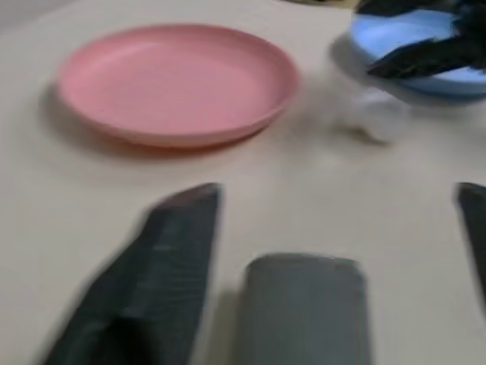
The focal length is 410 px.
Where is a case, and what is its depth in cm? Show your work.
Location: (302, 324)
Edge pixels: (236, 329), (369, 329)
Span in pixels = 369 - 236 = 133 px
Real span ~ 5.8 cm
Depth = focal length * real span / span in pixels = 410 * 5.8 / 133 = 17.9 cm
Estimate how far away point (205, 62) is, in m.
0.413
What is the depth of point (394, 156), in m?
0.324
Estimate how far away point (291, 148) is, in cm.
32.1
